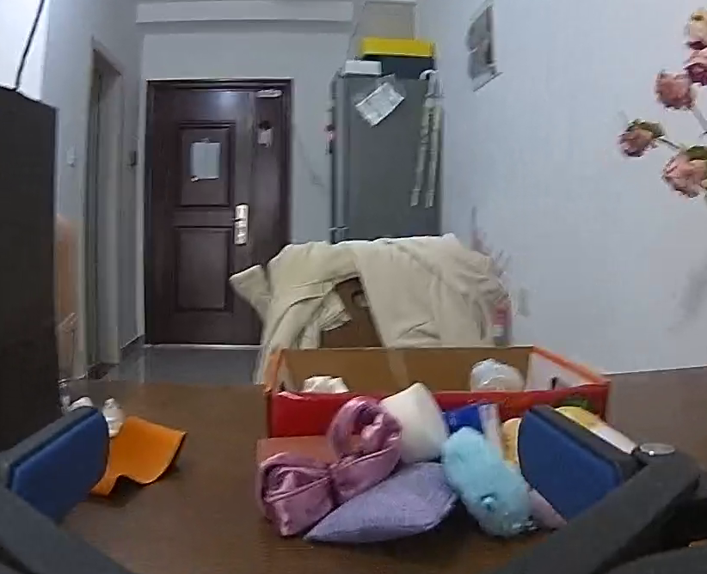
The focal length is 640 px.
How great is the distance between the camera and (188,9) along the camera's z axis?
444.2 cm

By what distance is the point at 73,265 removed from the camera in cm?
75.5

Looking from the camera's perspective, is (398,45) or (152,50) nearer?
(398,45)

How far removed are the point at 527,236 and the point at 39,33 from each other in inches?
91.08

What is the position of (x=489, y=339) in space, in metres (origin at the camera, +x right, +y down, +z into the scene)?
(0.296, 0.115, 1.374)

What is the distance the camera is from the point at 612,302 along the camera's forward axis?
153.3cm

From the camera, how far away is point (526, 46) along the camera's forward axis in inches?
79.89

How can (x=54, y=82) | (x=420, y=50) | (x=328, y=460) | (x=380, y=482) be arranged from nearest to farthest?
(x=380, y=482) → (x=328, y=460) → (x=54, y=82) → (x=420, y=50)

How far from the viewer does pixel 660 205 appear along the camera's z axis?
1.300 meters

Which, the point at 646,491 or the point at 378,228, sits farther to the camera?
the point at 378,228

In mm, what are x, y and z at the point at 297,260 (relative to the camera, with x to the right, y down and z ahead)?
(-122, -57, 1394)

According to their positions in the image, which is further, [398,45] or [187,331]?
[187,331]

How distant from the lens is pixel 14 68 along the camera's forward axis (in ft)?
8.395

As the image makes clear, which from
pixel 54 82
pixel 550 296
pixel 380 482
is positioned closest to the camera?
pixel 380 482

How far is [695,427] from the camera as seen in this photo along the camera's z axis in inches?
25.06

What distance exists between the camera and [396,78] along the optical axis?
3226 mm

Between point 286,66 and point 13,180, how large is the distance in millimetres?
4647

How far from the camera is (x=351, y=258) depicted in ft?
4.598

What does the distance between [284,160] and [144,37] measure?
1508mm

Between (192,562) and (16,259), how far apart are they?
261 mm

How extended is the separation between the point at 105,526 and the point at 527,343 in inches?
73.71

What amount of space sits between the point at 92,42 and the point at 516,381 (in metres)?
3.478

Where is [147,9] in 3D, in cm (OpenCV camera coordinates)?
(-155.8, -211.0, 440.8)
